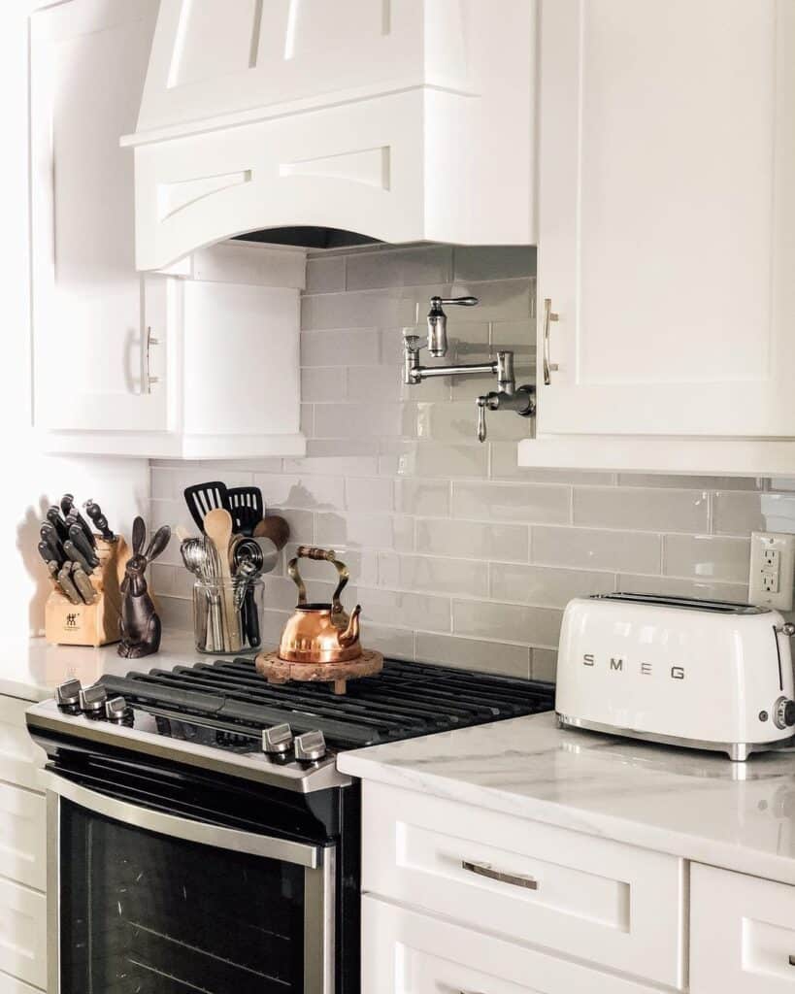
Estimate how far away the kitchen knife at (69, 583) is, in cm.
313.1
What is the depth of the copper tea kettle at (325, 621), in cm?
249.4
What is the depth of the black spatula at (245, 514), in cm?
306.8
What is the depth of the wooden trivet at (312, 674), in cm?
247.7
